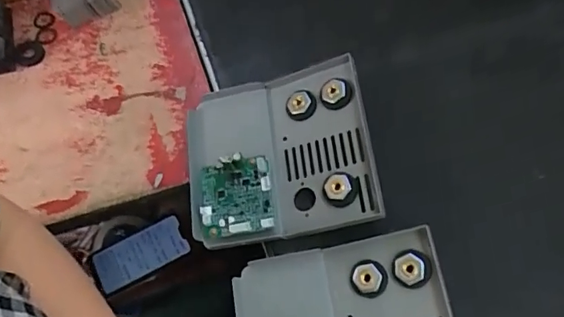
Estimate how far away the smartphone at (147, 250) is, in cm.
78.0
